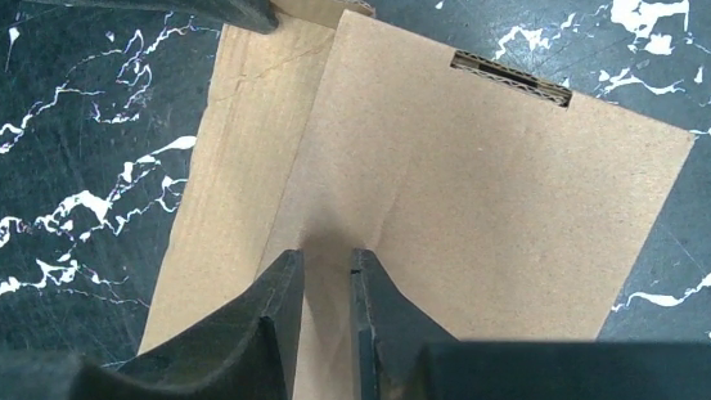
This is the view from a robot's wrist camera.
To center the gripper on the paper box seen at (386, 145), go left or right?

Right

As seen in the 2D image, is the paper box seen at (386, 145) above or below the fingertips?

Above

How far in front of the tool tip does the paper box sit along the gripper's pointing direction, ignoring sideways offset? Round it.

0.02m

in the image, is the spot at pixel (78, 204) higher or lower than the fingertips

Higher

